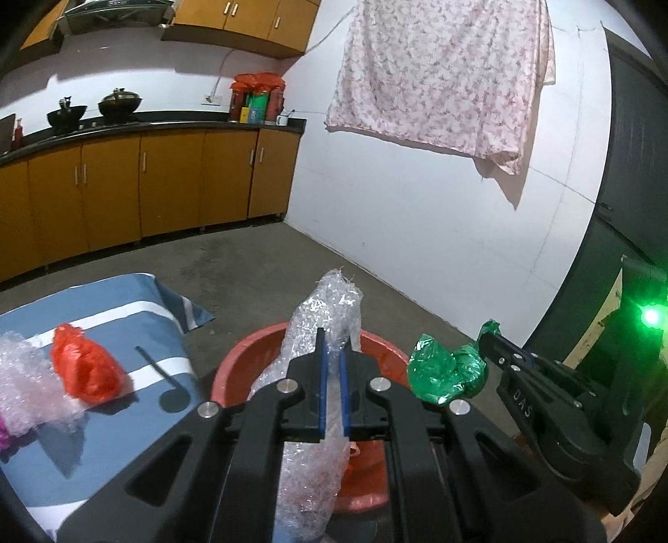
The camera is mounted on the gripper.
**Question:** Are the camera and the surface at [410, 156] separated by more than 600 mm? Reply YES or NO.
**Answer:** YES

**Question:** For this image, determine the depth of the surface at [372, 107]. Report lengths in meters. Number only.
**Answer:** 1.28

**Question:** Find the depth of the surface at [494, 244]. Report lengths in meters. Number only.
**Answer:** 1.05

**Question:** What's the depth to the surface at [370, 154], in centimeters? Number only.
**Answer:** 139

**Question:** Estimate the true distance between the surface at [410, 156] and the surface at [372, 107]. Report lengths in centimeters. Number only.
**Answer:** 40

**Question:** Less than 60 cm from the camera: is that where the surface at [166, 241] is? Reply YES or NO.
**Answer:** NO

